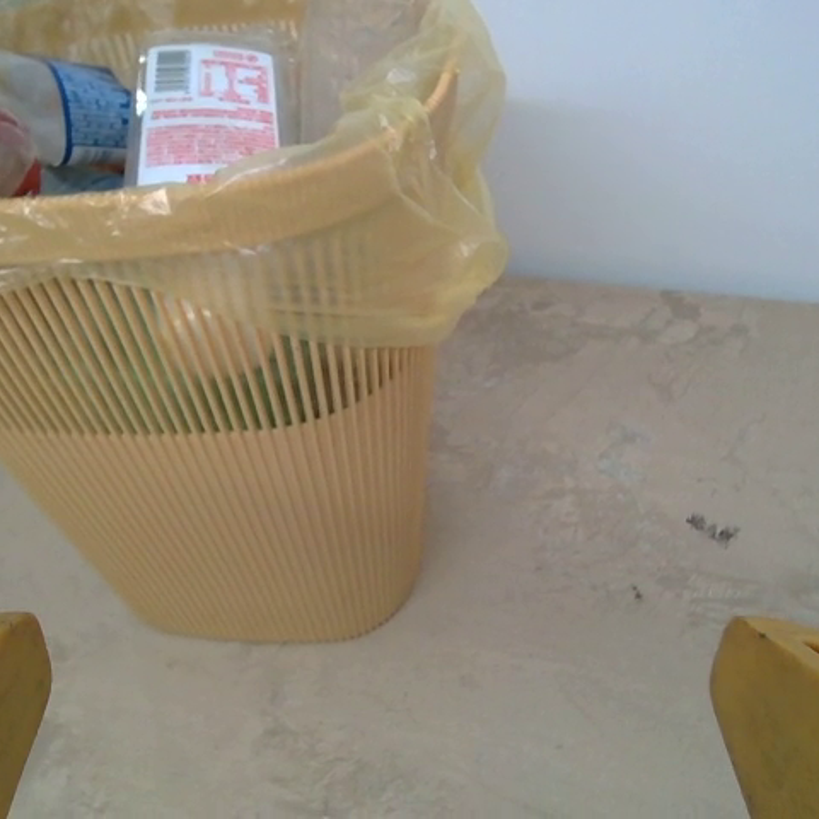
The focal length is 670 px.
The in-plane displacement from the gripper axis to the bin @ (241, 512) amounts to 6.3 cm to the left and 10.6 cm down.
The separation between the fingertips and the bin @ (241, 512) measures 21.7 cm.
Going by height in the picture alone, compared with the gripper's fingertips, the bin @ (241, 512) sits higher.
